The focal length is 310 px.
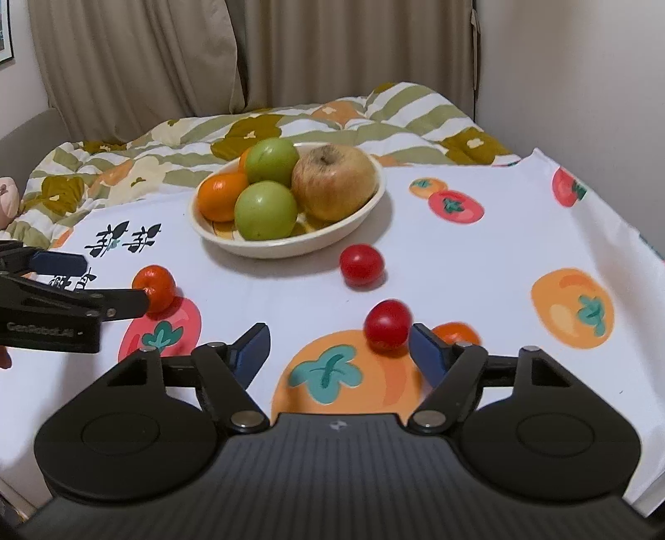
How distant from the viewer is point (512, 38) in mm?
776

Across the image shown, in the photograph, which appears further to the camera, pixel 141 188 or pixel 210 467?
pixel 141 188

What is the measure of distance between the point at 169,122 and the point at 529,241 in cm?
139.4

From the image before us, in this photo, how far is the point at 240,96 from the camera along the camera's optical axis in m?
1.09

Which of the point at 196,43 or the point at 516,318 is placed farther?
the point at 196,43

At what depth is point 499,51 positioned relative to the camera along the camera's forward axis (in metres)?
0.89

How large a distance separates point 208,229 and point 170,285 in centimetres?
7.4

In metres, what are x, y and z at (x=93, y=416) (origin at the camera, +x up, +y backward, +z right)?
(-0.035, -0.045, -0.053)

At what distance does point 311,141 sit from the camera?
2.646 ft

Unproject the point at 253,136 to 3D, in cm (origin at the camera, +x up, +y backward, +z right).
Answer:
(37.9, -90.6, -26.2)

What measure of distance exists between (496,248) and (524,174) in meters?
0.17

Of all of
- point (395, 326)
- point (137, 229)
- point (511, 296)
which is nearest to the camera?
point (395, 326)

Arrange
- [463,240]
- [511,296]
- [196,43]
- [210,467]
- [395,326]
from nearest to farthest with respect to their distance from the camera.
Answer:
[210,467], [395,326], [511,296], [463,240], [196,43]

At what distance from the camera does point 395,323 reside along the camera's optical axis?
18.0cm

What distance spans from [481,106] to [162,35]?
1.45 metres

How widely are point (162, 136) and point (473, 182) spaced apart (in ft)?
4.21

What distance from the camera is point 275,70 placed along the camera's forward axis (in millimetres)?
1135

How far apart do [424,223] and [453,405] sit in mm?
241

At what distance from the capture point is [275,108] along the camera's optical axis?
1195 millimetres

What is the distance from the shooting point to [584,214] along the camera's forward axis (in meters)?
0.24

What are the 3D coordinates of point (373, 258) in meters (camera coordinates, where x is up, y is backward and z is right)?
(-0.001, -0.223, 0.026)

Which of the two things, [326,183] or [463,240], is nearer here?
[326,183]

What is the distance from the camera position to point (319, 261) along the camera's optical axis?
256 mm
